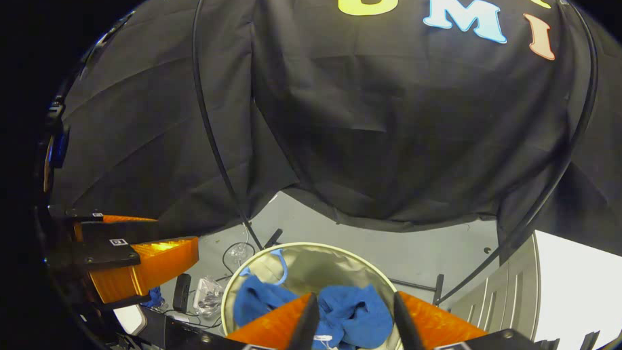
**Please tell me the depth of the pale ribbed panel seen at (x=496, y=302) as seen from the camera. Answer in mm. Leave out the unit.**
283

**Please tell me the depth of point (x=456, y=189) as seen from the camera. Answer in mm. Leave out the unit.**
874

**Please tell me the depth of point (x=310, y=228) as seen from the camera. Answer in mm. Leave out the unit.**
1197

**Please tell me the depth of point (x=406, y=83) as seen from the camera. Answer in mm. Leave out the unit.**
723

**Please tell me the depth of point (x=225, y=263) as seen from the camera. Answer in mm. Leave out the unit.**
1116

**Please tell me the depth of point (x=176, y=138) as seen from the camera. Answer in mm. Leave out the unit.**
964

